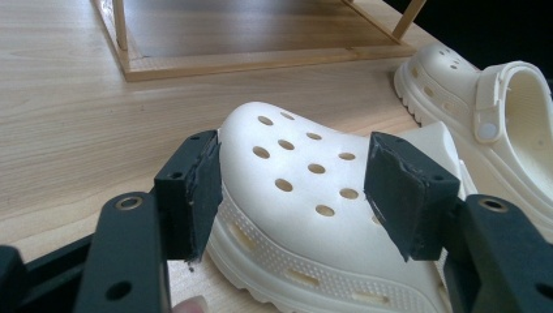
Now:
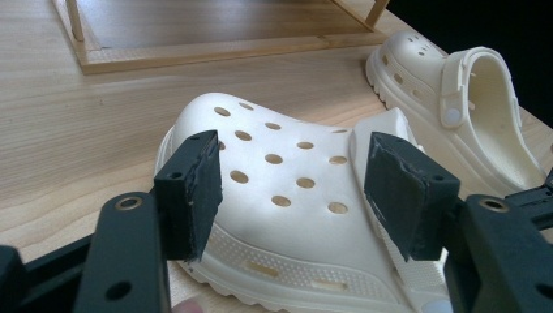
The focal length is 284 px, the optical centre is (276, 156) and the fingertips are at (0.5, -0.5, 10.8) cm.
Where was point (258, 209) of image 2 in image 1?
[302, 217]
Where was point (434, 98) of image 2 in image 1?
[468, 112]
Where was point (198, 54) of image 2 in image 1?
[232, 63]
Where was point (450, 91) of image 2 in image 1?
[485, 106]
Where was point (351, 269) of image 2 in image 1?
[394, 282]
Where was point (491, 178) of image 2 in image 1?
[531, 196]
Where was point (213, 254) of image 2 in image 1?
[254, 261]
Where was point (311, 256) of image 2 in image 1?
[352, 266]
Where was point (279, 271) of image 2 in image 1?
[321, 281]
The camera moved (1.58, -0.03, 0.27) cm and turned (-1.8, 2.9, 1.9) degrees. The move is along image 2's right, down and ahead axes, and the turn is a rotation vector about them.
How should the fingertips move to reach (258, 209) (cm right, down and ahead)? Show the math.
Match in image 1: (302, 217)
Lens distortion: small
Without the rotation = (302, 217) rotated by (1.8, -2.9, -1.9) degrees = (289, 207)
Parallax in x = 289 − 258 = 31 px
Pixels from centre = 289 − 276 = 13 px
Depth = (focal length × move right − pixels from centre × move ahead) / parallax = (284 × 1.58 − 13 × 0.27) / 31 = (448.72 − 3.51) / 31 = 445.21 / 31 = 14.4 cm
Right of the camera = (x − centre x) × depth / focal length = (258 − 276) × 14.4 / 284 = -0.9 cm
Down from the camera = (y − centre y) × depth / focal length = (209 − 156) × 14.4 / 284 = 2.7 cm
From the fingertips = (right, down, depth) − fingertips = (-0.9, 2.7, 14.4) − (0.5, -0.5, 10.8) = (-1.4, 3.2, 3.6) cm
Between the fingers? no
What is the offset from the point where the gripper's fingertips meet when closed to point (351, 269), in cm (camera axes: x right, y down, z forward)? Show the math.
Match in image 1: (394, 282)
Lens distortion: small
Without the rotation = (394, 282) rotated by (1.8, -2.9, -1.9) degrees = (380, 266)
Parallax in x = 380 − 351 = 29 px
Pixels from centre = 380 − 276 = 104 px
Depth = (focal length × move right − pixels from centre × move ahead) / parallax = (284 × 1.58 − 104 × 0.27) / 29 = (448.72 − 28.08) / 29 = 420.64 / 29 = 14.5 cm
Right of the camera = (x − centre x) × depth / focal length = (351 − 276) × 14.5 / 284 = 3.8 cm
Down from the camera = (y − centre y) × depth / focal length = (269 − 156) × 14.5 / 284 = 5.8 cm
From the fingertips = (right, down, depth) − fingertips = (3.8, 5.8, 14.5) − (0.5, -0.5, 10.8) = (3.3, 6.3, 3.7) cm
Between the fingers? no
